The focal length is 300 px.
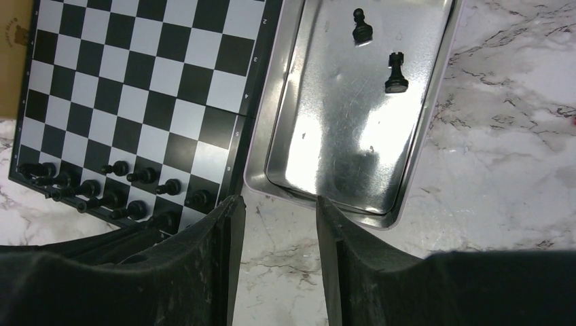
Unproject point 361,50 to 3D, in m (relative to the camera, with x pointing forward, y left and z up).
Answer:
(0.238, -0.059, 0.093)

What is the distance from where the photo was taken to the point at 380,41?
23.4 centimetres

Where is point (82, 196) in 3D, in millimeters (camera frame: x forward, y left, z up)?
(308, 218, -34)

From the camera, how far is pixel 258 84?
0.252 m

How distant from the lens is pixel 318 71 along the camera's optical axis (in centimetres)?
24.8

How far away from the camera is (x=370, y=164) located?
241 mm

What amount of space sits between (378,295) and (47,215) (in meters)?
0.426

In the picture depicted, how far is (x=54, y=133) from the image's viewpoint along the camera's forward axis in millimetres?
315

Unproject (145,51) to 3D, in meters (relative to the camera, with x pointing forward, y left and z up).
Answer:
(0.277, 0.136, 0.108)

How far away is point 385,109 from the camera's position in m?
0.236

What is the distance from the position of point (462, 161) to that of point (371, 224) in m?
0.085

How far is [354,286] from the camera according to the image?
62 mm

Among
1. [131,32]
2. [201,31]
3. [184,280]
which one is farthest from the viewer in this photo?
[131,32]

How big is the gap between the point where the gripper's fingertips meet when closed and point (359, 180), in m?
0.115

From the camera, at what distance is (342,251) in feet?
0.261

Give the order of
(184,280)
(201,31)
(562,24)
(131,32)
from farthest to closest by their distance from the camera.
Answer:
(131,32)
(201,31)
(562,24)
(184,280)

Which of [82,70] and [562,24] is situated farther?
[82,70]

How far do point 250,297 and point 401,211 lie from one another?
16.8cm

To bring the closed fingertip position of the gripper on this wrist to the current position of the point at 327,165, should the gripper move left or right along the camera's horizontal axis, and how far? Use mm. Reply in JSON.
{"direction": "right", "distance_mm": 37}

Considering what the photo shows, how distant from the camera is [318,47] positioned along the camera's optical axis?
0.812ft

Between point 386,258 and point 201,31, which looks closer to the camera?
point 386,258

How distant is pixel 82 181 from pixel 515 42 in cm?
40.8

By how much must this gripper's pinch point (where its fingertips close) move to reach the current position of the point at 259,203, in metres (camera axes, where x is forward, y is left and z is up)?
(0.124, 0.023, -0.017)

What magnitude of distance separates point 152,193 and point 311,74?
18.7 cm

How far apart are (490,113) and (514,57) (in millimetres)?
42

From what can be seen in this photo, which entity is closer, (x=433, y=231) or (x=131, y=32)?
(x=433, y=231)

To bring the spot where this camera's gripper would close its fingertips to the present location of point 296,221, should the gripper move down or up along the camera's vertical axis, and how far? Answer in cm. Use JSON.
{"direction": "down", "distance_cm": 3.2}
